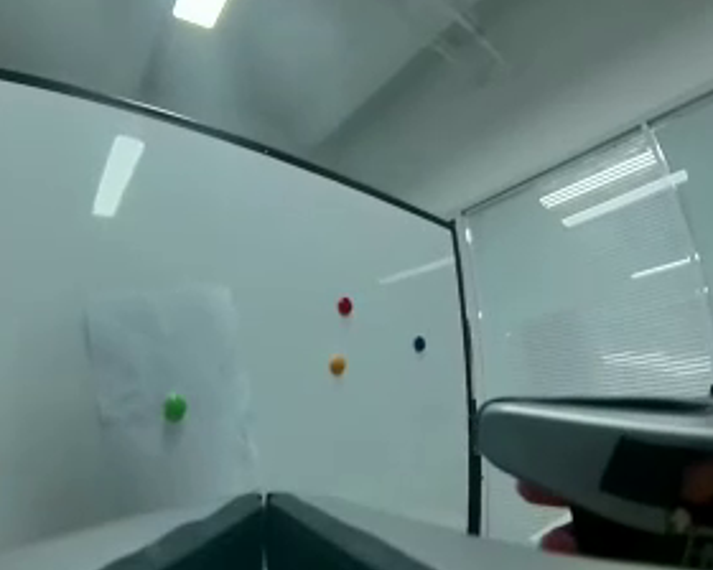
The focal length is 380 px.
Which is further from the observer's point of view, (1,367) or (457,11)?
(457,11)

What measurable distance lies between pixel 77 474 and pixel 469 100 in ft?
8.755

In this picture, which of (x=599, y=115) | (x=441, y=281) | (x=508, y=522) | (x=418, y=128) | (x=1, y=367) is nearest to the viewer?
(x=1, y=367)

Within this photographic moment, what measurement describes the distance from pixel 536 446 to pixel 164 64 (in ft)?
8.978

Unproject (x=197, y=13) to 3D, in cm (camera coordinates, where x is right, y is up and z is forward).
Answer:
(-60.3, 115.9, 133.8)

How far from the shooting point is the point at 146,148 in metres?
0.511

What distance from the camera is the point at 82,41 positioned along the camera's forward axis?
1.684 metres

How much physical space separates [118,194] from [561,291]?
1994 millimetres

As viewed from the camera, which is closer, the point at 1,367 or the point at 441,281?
the point at 1,367

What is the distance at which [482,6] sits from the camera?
2087 mm

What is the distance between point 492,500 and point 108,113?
6.591 feet

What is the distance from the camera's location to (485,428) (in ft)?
0.424

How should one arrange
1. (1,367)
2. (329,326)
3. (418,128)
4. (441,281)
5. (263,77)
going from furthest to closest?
(418,128)
(263,77)
(441,281)
(329,326)
(1,367)

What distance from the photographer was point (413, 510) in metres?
0.685

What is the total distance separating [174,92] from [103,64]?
0.525 m

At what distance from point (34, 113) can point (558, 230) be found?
214.0 cm

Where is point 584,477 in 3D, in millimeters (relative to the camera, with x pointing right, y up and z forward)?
(70, -55, 103)

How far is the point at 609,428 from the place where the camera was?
0.102 meters

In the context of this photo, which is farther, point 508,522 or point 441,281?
point 508,522

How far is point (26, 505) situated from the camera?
0.289 m

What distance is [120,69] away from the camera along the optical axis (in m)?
1.970

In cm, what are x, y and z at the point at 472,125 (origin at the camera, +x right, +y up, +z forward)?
(74.1, 98.0, 235.5)

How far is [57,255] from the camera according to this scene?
0.388 metres
